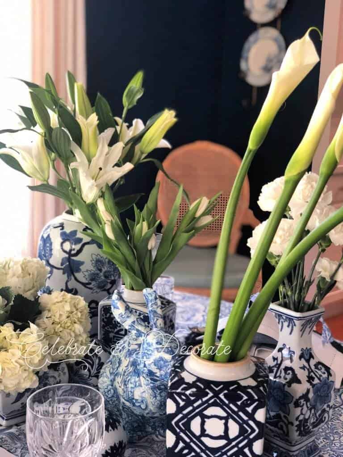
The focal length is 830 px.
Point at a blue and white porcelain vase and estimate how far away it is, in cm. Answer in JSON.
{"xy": [139, 369], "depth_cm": 113.9}
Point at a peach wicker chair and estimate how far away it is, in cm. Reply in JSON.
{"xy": [207, 182], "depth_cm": 323.0}
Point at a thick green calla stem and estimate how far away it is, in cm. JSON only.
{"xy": [223, 257], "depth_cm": 104.7}
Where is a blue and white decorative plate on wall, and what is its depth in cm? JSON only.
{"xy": [262, 56], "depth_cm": 348.0}
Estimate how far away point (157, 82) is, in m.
3.59
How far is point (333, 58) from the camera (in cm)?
310.1
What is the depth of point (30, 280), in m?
1.27
